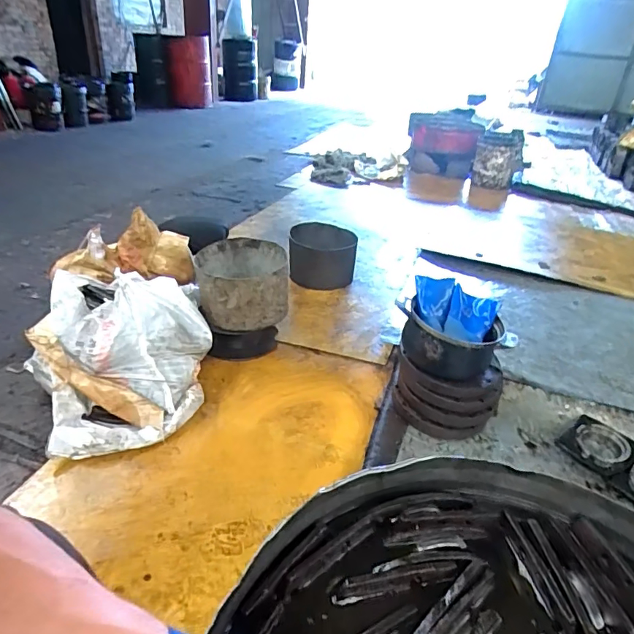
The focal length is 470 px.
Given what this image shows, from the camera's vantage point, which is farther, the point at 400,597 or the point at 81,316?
the point at 81,316

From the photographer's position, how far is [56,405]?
1095 mm

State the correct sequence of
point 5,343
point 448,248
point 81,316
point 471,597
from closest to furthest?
point 471,597, point 81,316, point 5,343, point 448,248

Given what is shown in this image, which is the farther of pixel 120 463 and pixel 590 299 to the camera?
pixel 590 299

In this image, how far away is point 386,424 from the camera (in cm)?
120.4

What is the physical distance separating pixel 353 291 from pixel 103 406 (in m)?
1.029

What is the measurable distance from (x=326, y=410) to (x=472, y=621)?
0.806 meters

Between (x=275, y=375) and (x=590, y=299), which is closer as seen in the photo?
(x=275, y=375)

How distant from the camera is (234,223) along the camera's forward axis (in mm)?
2361

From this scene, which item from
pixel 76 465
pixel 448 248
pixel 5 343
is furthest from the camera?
pixel 448 248

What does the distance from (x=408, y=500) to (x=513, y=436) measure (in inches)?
28.26

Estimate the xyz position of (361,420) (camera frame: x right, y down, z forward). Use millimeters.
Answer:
(116, 272, 1242)

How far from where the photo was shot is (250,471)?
108.0 cm

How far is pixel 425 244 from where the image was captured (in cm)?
230.5

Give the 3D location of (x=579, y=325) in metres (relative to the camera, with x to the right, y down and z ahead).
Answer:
(0.970, 0.031, 1.744)

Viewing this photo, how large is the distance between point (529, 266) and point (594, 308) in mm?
330

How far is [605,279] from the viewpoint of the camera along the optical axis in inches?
81.49

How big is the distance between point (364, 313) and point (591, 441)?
0.795 meters

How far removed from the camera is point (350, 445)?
1144mm

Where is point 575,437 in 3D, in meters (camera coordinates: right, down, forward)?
(0.648, 0.301, 1.182)

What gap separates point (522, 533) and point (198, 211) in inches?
85.70

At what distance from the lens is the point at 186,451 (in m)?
1.117

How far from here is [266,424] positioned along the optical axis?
4.008ft
